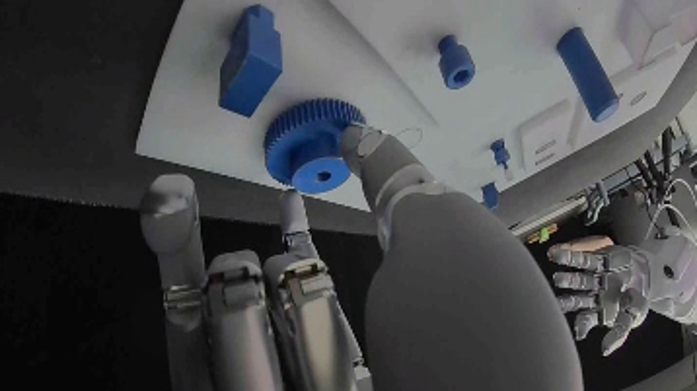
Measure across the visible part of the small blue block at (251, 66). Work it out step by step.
True size ≈ 3.1 cm
Edges: (237, 112), (269, 10)
Apparent size = sqrt((269 - 237)^2 + (112 - 10)^2) = 107 px
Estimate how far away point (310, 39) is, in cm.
9.3
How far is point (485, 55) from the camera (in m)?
0.103
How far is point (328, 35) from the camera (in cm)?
9.3
